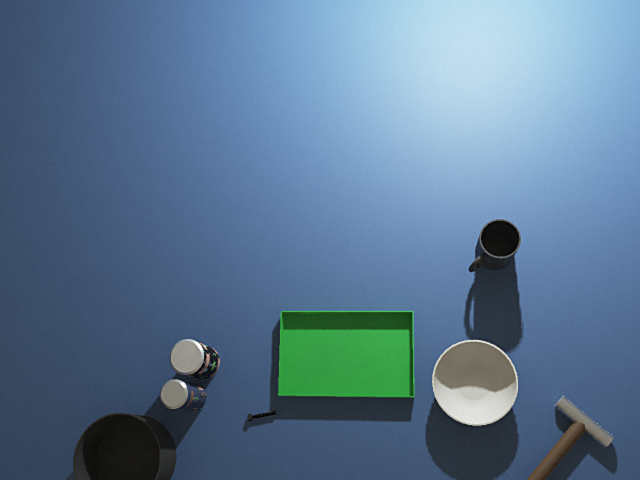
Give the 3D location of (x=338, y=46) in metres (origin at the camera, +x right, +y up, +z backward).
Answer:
(0.041, 0.425, -1.615)

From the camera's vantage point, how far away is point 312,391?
143.0 cm

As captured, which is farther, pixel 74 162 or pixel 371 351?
pixel 74 162

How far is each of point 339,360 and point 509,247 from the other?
1.321ft

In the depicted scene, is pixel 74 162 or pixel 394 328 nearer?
pixel 394 328

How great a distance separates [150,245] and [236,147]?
0.912 ft

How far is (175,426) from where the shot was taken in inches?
57.08

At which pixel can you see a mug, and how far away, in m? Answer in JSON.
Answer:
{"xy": [497, 244], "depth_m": 1.456}

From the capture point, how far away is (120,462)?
144.2cm

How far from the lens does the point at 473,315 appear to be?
1431 millimetres

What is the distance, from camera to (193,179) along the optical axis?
5.180 ft

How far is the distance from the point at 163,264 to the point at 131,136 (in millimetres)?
306

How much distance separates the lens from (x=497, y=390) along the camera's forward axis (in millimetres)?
1382

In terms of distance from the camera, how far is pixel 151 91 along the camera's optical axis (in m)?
1.646

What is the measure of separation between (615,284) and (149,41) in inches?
44.52

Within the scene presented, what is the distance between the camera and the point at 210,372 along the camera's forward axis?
1.430 m

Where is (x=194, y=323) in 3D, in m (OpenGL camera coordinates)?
(-0.256, -0.170, -1.498)

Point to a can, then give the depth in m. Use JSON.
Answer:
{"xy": [183, 395], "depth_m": 1.328}
